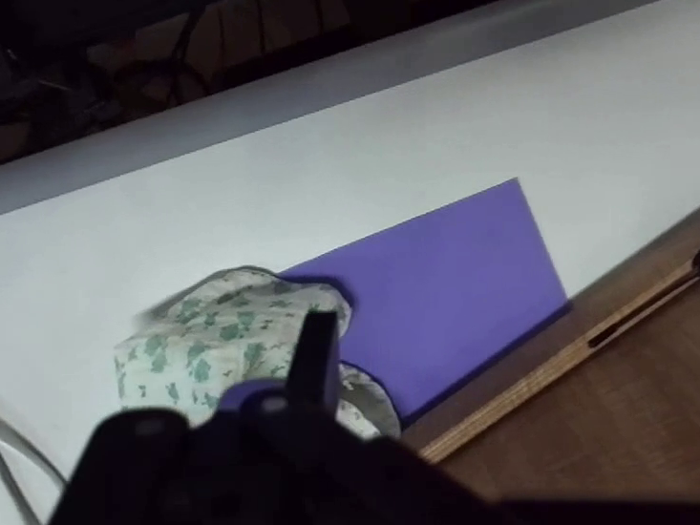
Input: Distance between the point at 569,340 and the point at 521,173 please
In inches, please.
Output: The actual distance between the point at 569,340 and the point at 521,173 is close to 4.7 inches.
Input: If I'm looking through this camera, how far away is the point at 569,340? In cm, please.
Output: From the lens, the point at 569,340 is about 44.9 centimetres away.
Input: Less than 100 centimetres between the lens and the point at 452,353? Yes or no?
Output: yes
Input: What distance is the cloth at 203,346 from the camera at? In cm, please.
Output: Seen from the camera, the cloth at 203,346 lies at a depth of 45.3 centimetres.
